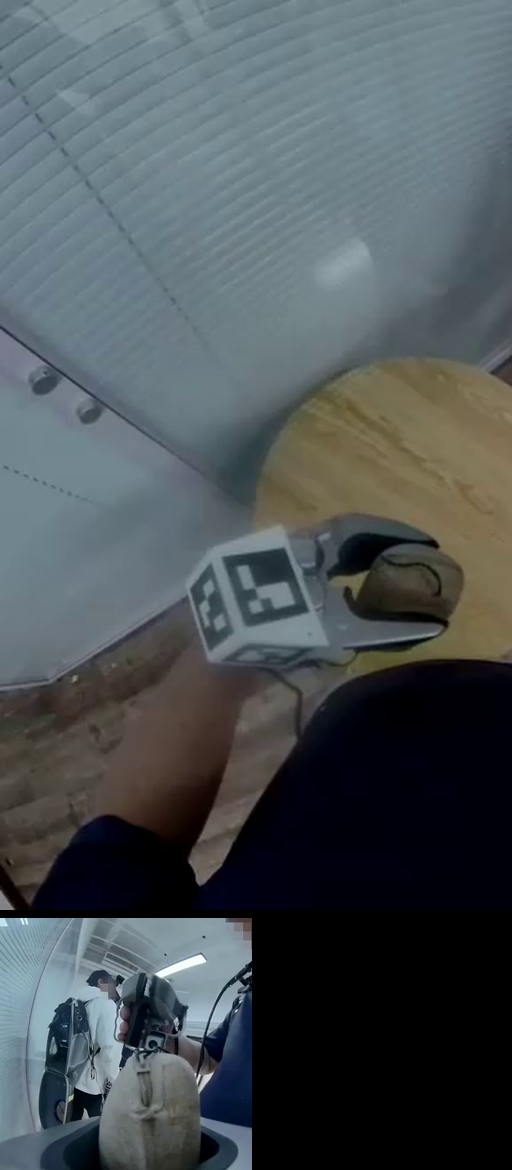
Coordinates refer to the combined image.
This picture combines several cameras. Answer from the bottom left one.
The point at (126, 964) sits 258.9 cm from the camera.
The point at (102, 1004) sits 74.5 cm from the camera.
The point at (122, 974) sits 281.0 cm from the camera.
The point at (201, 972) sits 224.4 cm from the camera.
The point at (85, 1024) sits 70.6 cm from the camera.
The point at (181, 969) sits 190.3 cm from the camera.
